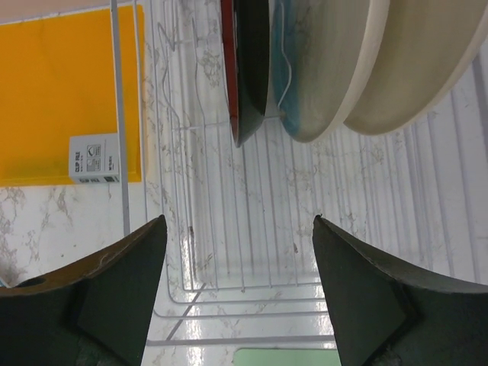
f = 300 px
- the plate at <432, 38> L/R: Right.
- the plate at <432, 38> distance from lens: 19.5 centimeters.
